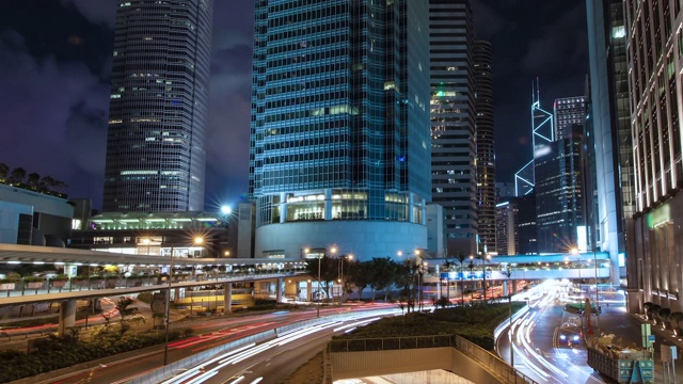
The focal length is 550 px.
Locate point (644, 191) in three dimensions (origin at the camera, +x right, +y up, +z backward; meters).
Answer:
(39.20, 0.07, -71.75)

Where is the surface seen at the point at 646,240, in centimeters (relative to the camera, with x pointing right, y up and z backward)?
(3913, -624, -7112)

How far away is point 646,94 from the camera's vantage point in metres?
67.7

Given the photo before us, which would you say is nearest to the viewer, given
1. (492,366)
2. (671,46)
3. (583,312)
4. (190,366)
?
(492,366)

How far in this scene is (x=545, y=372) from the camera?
3506 cm

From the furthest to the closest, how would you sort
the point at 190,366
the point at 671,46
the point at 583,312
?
the point at 583,312 → the point at 671,46 → the point at 190,366

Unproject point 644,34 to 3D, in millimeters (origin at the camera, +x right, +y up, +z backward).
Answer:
(36601, 19043, -67000)

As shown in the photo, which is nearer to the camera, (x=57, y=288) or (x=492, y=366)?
(x=492, y=366)

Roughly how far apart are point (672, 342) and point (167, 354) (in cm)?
4035

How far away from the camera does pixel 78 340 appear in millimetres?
41156

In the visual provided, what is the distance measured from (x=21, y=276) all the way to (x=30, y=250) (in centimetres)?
194

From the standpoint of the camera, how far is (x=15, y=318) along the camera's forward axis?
68938 mm

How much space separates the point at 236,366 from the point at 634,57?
68388mm

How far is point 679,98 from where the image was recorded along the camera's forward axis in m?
49.8

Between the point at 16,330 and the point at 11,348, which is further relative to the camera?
the point at 16,330

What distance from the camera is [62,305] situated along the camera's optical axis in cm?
4756

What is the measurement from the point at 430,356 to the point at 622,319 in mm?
37744

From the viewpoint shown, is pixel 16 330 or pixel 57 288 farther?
pixel 16 330

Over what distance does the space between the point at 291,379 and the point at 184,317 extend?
45040mm

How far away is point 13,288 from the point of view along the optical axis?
36.2m

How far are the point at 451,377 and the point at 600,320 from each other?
95.6 ft

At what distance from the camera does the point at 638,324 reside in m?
60.2

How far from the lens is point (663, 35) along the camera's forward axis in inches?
2215
